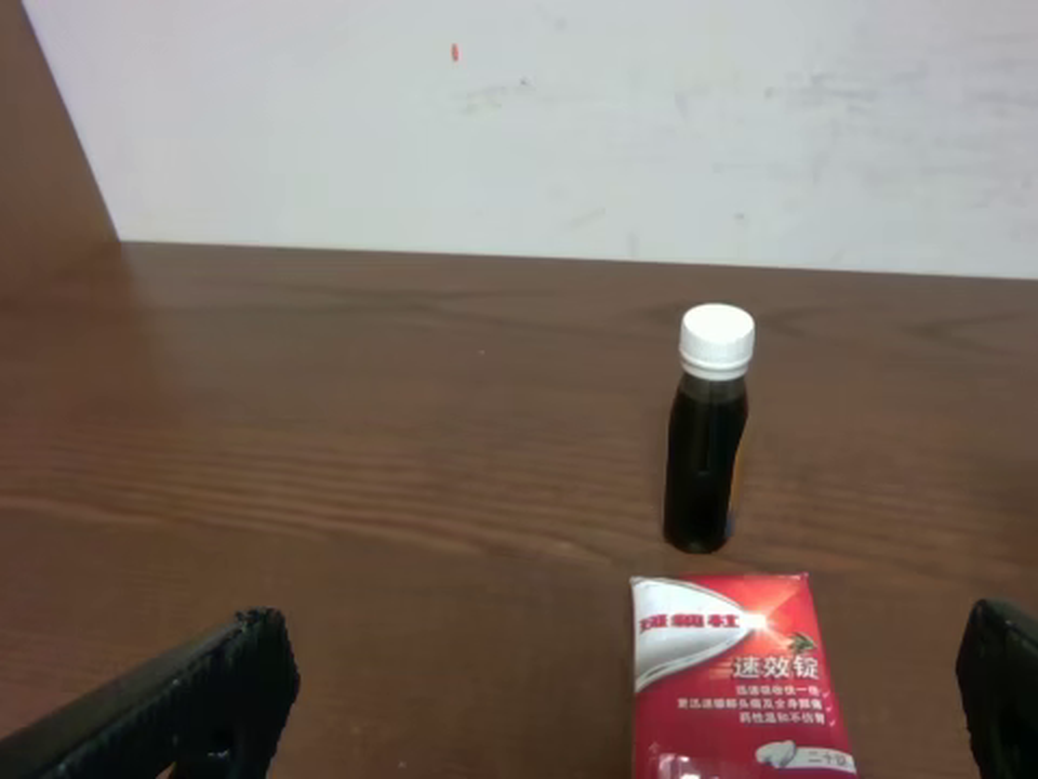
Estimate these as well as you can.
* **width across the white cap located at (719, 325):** 29 mm.
